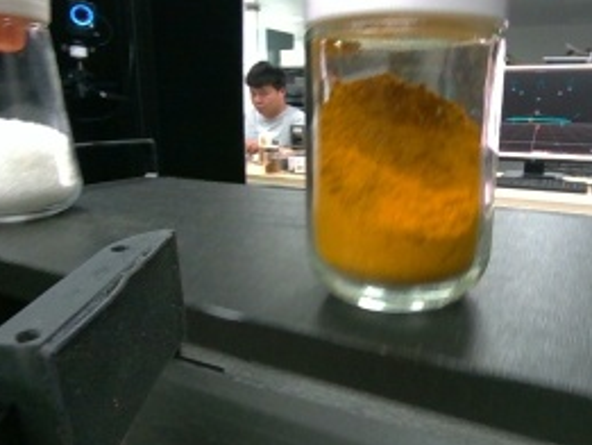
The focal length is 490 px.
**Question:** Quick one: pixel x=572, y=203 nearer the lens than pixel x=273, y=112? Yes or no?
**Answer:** yes

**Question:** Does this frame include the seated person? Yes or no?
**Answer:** yes

